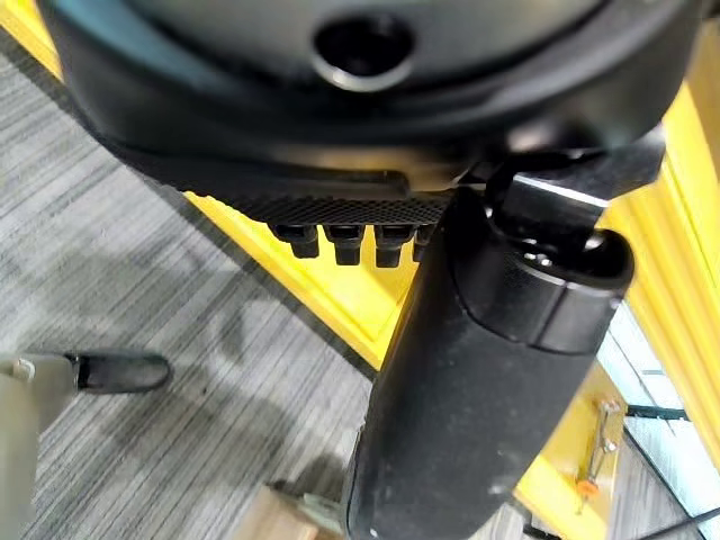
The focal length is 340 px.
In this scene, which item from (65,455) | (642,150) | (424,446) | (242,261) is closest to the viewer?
(642,150)

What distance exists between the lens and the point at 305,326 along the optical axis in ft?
2.310

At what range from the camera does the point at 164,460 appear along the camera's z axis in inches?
21.44

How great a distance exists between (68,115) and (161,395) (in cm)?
47.3

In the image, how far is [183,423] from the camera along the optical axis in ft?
1.853

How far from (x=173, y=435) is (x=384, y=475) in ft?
1.948

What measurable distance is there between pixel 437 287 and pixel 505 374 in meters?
0.026

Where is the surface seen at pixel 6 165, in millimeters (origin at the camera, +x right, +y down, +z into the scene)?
(-540, -173, 490)

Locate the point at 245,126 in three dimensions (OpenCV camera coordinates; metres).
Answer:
(-0.021, -0.025, 0.055)

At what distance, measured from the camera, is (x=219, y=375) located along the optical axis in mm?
603

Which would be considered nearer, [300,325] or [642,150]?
[642,150]

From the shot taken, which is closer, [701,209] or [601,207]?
[601,207]

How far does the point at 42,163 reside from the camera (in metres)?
0.515

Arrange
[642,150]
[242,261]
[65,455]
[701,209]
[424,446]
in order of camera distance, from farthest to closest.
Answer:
[242,261] > [65,455] > [701,209] > [424,446] > [642,150]

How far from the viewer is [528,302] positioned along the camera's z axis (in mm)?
71

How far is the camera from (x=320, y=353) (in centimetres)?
71.7

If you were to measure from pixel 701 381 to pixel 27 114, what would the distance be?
2.993 feet

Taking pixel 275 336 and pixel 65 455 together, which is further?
pixel 275 336

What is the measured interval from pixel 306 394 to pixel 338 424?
0.102 m

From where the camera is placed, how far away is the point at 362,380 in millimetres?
775

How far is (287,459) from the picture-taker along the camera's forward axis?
65.2 cm

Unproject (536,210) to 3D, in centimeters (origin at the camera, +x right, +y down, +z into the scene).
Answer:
(3.2, -1.5, 6.8)

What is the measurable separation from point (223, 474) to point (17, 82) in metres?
0.704
